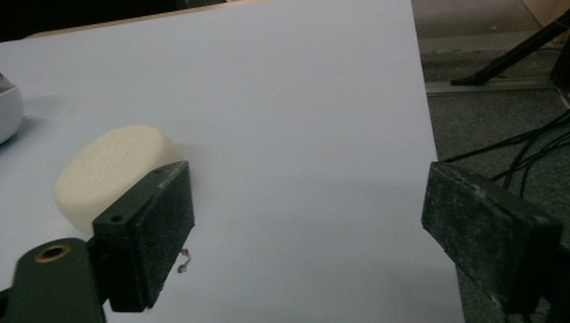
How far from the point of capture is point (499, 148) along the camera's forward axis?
102.4 centimetres

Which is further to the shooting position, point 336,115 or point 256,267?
point 336,115

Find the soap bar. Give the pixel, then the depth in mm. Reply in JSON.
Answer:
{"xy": [113, 172], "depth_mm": 146}

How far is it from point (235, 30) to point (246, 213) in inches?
10.63

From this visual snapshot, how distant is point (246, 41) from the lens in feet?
1.029

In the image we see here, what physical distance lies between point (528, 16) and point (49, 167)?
2.113 meters

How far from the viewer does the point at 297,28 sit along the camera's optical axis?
0.305 m

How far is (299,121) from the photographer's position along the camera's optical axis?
0.194 m

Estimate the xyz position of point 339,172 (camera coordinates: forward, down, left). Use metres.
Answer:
(0.156, 0.006, -0.029)

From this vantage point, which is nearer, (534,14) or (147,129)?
(147,129)

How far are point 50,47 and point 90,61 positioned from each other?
6.80 inches

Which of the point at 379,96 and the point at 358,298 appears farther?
the point at 379,96

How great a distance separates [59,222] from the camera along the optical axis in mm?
177

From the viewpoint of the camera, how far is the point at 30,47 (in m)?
0.519

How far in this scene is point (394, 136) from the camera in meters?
0.166

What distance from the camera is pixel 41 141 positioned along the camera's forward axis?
258 mm

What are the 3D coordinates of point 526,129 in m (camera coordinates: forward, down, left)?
(1.051, -0.113, -0.876)

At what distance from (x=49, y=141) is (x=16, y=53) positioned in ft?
1.337
